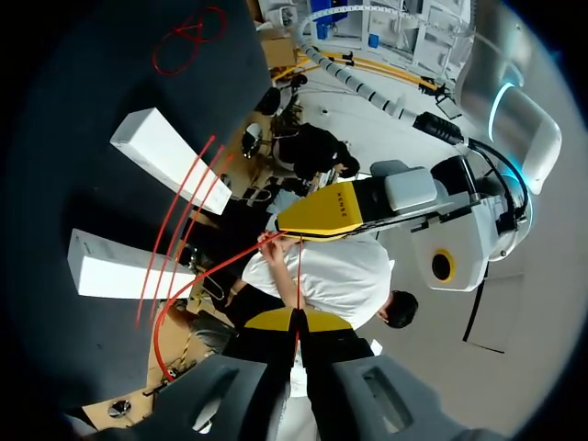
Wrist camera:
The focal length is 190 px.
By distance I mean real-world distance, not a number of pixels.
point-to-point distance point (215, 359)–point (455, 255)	0.159 meters
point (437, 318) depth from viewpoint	1.650 meters
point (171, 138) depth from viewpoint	0.220 meters
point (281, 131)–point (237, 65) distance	1.326 meters
